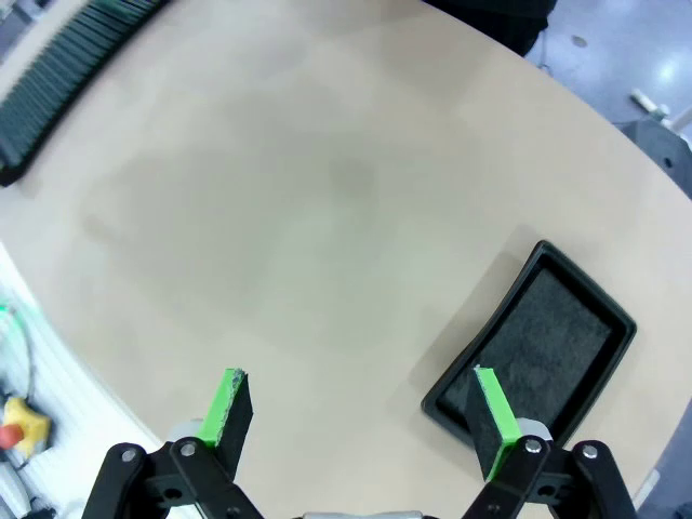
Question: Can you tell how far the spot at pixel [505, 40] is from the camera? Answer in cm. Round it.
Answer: 51 cm.

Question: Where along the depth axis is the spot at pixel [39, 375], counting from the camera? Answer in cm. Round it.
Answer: 51 cm.

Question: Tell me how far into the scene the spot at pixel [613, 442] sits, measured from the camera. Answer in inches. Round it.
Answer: 12 in.

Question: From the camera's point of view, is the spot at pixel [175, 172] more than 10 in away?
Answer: Yes.

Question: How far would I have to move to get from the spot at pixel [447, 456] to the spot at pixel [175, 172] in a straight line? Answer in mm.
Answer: 395 mm.

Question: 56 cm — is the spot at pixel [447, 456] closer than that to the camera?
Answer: Yes.

